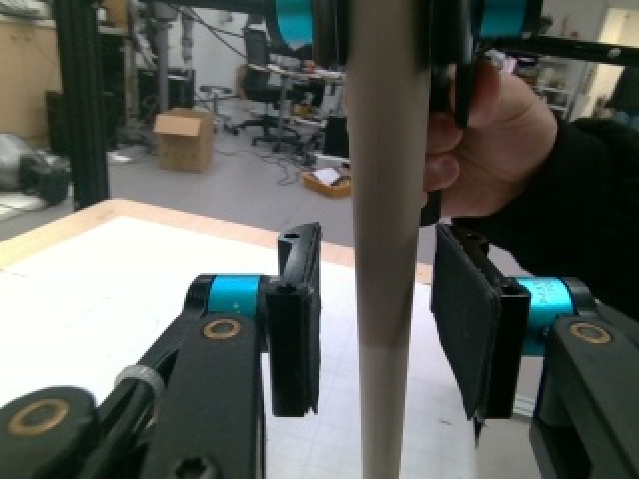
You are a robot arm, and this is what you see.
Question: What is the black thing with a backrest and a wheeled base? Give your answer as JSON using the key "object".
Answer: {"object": "office chair"}

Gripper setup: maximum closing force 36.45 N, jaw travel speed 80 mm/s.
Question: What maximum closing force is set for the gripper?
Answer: The maximum closing force is set to 36.45 N.

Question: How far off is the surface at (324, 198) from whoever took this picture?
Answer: Roughly 2867mm

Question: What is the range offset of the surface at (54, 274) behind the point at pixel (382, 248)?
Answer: Roughly 392mm

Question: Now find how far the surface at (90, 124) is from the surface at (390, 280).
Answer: Roughly 1434mm

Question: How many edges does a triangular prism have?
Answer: Nine edges

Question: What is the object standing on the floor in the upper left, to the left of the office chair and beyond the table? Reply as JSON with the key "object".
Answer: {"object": "cardboard box"}

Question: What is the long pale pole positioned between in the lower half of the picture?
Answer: Two black gripper pads

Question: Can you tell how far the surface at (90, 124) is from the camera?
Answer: Roughly 1304mm

